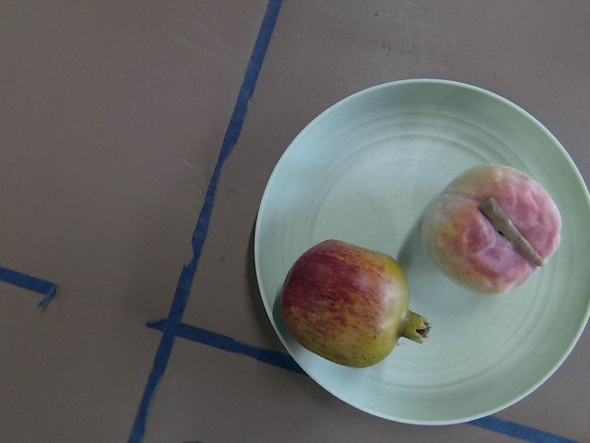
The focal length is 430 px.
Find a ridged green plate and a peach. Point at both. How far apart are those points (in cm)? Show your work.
Ridged green plate: at (357, 179), depth ≈ 30.6 cm
Peach: at (490, 230), depth ≈ 24.0 cm
Gap across the image ≈ 7.4 cm
Depth gap = 30.6 - 24.0 = 6.6 cm
Distance = √(gap across the image² + depth gap²) = √(7.4² + 6.6²) = 9.9 cm
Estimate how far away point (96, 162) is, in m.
0.32
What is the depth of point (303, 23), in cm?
32.3
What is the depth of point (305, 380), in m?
0.30
